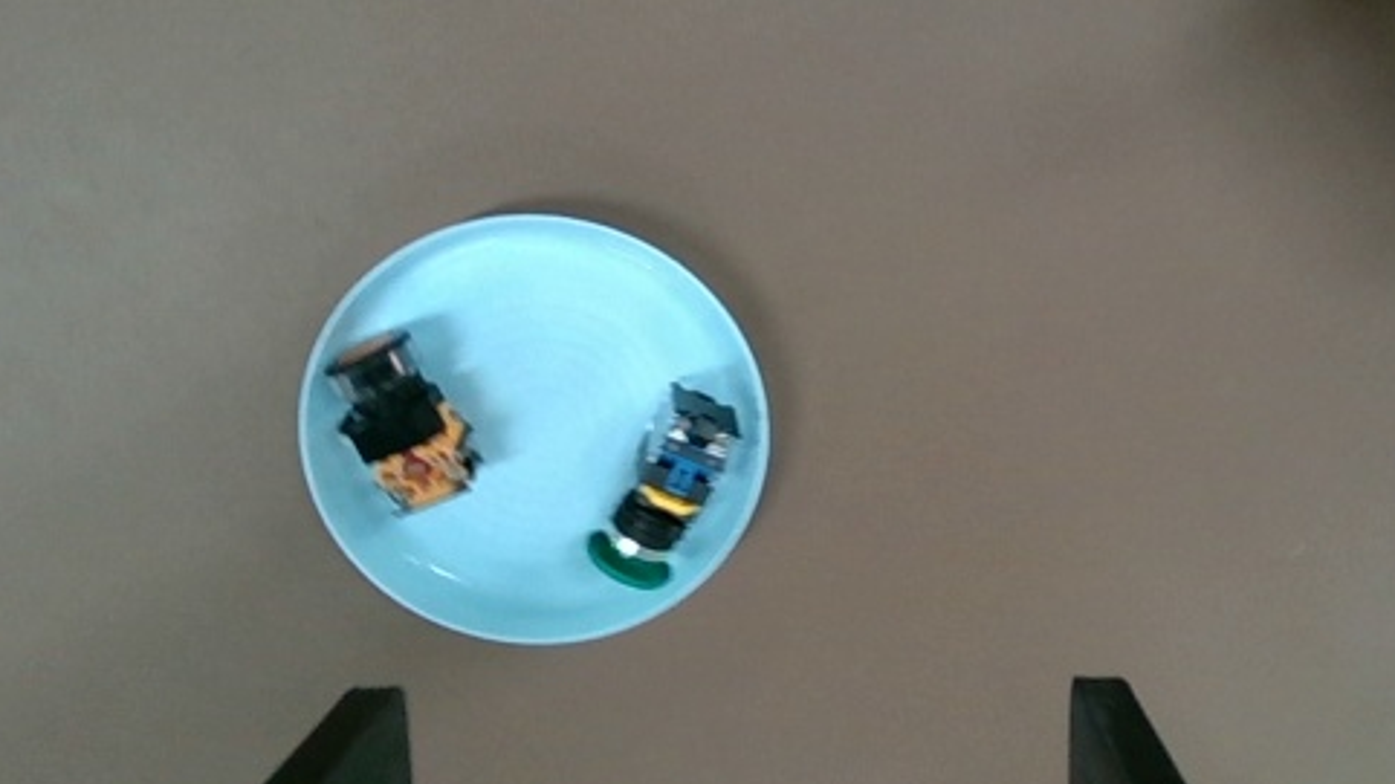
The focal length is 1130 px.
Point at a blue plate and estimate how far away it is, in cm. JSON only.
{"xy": [560, 328], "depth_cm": 45.9}
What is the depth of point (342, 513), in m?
0.458
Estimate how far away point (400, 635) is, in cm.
48.9
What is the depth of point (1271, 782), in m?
0.562
